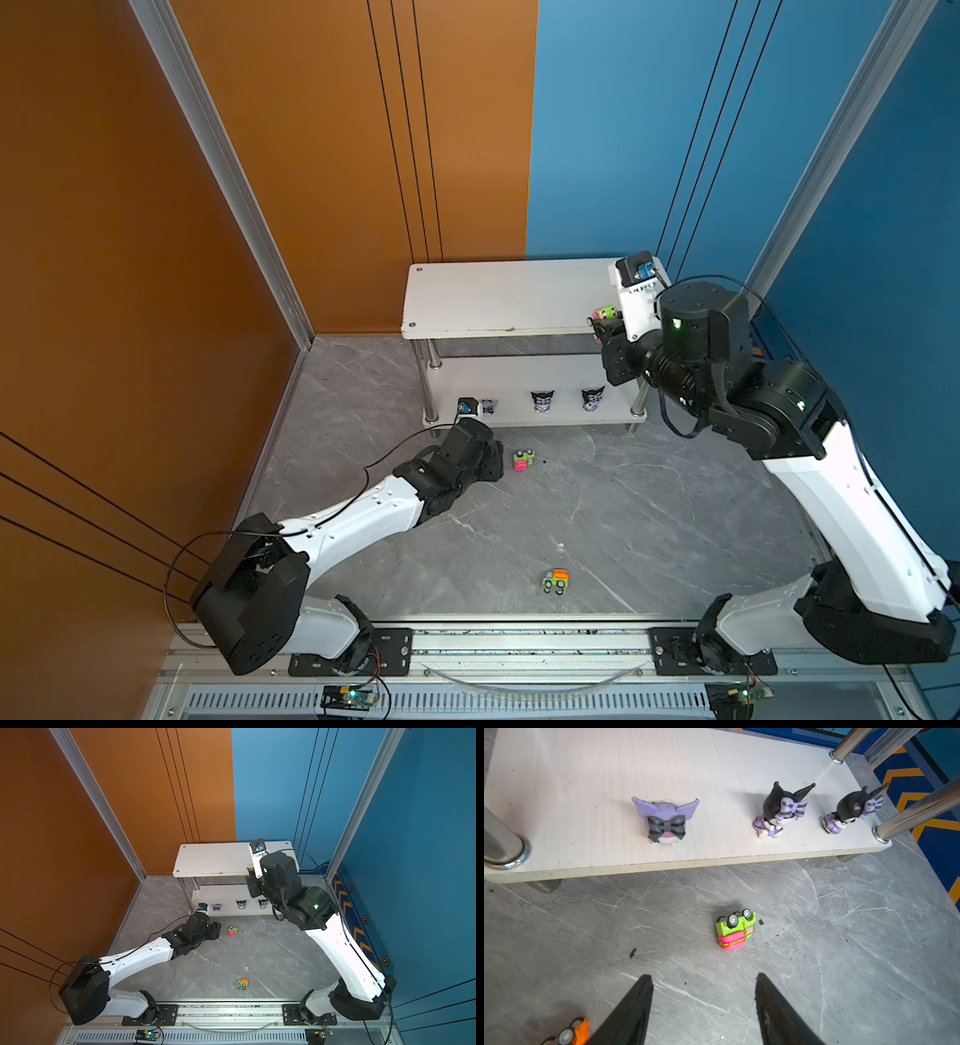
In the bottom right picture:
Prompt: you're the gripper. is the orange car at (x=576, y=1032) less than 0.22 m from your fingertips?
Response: yes

